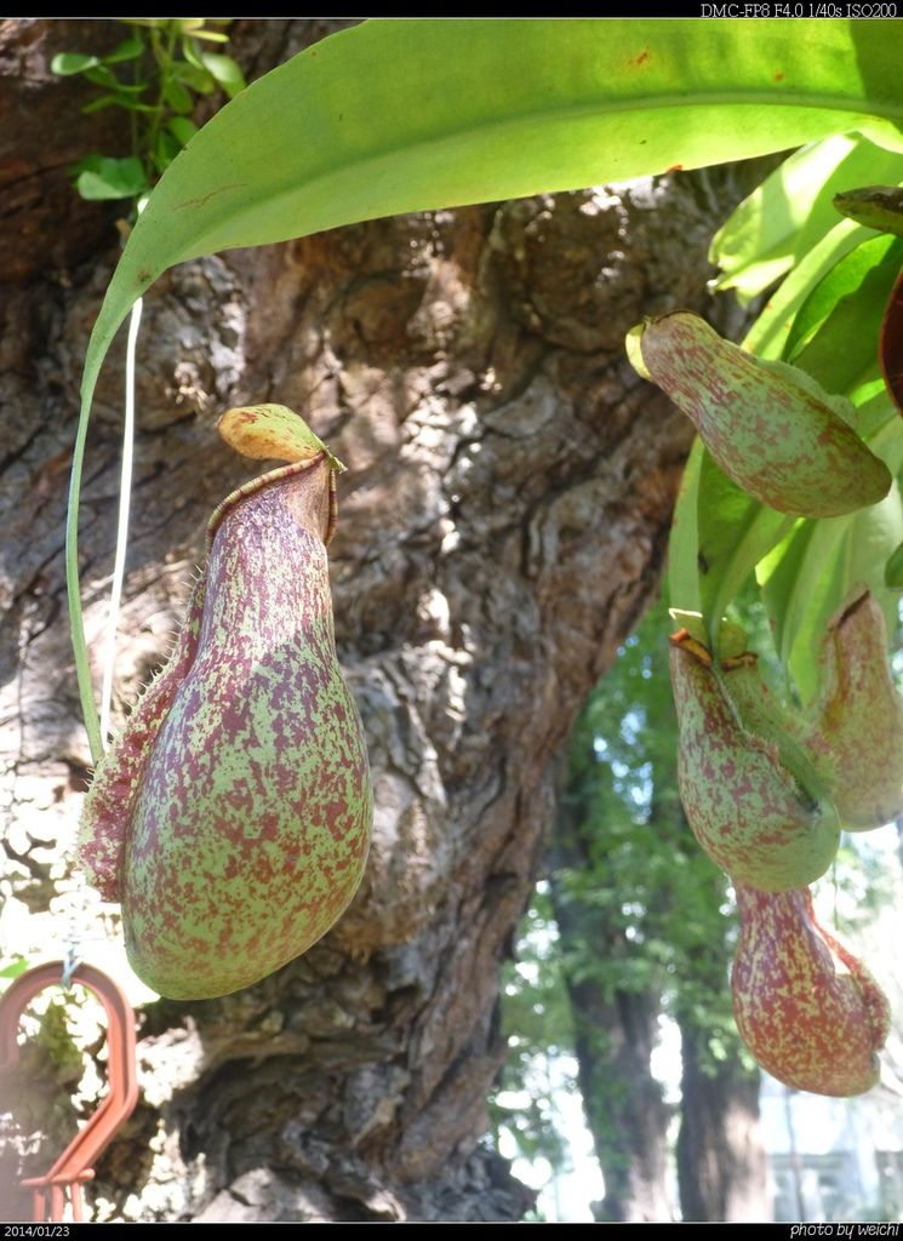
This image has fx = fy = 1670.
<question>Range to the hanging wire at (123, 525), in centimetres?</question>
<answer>I'd say 48.4 centimeters.</answer>
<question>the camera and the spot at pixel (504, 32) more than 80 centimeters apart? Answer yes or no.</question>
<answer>no</answer>
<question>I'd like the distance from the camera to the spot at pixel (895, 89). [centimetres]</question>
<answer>52.4 centimeters or so.</answer>
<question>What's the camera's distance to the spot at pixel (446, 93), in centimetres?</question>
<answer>About 51.6 centimeters from the camera.</answer>
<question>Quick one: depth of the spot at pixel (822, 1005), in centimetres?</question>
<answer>It's 55.3 centimeters away.</answer>
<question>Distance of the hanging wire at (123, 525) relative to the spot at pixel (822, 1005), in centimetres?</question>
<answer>That's roughly 27.6 centimeters.</answer>
